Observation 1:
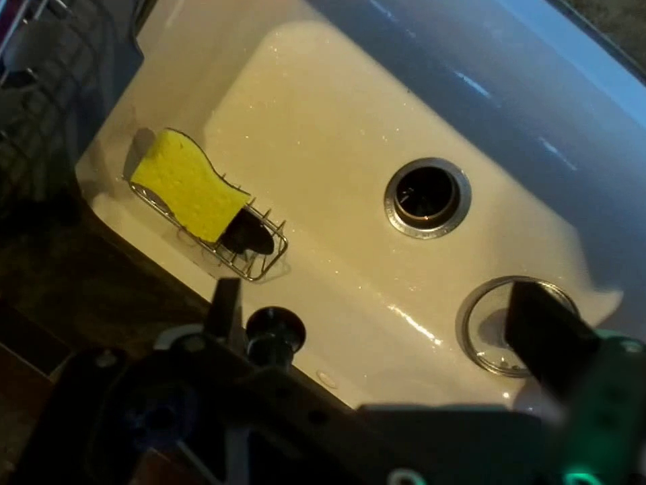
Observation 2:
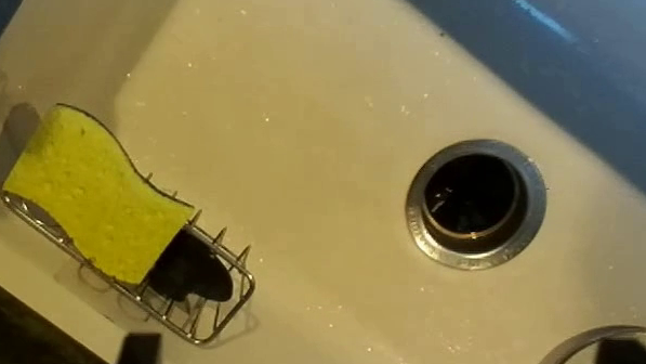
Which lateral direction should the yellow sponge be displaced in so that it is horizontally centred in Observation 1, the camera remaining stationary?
Right
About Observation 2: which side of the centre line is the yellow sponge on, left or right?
Left
